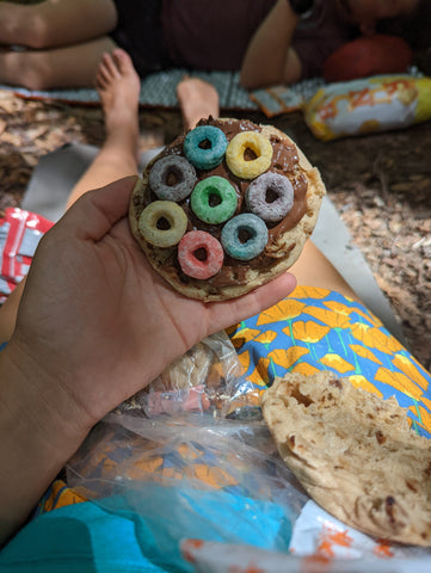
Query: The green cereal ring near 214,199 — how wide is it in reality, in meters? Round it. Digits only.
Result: 0.02
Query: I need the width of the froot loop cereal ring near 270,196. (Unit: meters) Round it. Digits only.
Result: 0.02
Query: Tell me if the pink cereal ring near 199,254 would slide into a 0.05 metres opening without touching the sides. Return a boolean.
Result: True
